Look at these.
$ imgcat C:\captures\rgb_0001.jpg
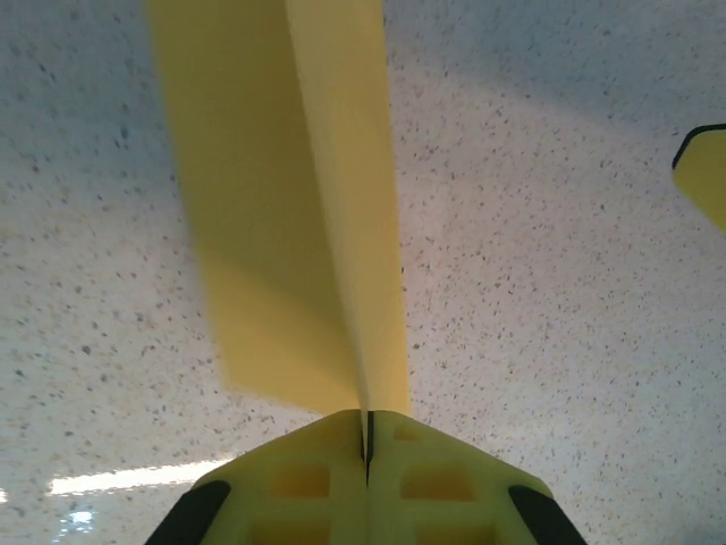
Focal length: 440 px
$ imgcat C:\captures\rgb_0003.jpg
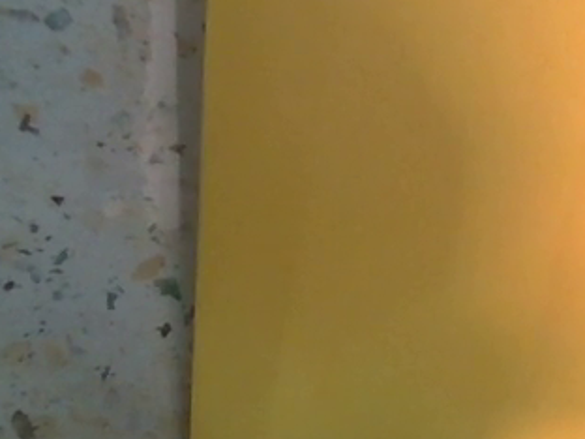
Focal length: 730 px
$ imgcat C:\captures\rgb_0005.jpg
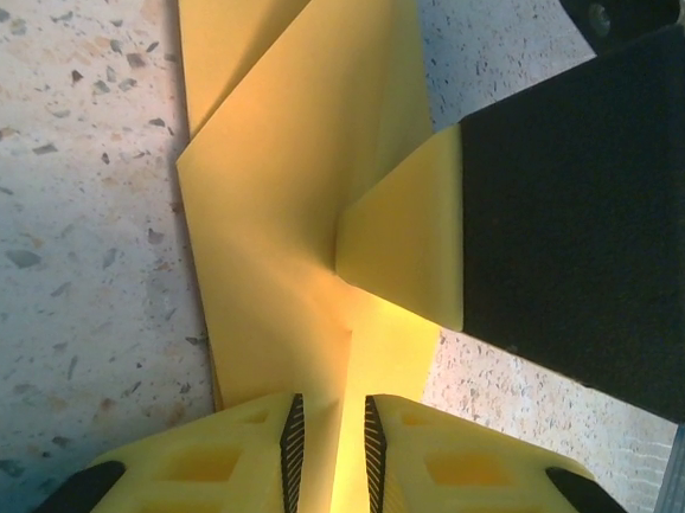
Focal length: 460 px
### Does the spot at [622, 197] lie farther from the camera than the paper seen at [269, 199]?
no

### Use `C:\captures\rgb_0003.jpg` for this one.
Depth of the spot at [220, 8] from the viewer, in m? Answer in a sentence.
The camera is 0.079 metres from the spot at [220, 8].

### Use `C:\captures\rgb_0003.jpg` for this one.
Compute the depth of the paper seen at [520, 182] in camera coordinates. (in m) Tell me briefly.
Estimated at 0.096 metres.

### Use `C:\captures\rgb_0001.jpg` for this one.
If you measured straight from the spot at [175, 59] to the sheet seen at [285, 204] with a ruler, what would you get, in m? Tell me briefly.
Estimated: 0.090 metres.

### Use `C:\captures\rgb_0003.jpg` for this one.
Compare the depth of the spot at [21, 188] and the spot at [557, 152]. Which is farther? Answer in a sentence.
The spot at [557, 152] is the farther one.

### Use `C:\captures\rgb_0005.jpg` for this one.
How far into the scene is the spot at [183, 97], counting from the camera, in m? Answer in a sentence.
The depth is 0.090 metres.

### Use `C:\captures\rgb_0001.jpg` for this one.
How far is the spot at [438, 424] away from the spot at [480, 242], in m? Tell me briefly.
Roughly 0.120 metres in a straight line.

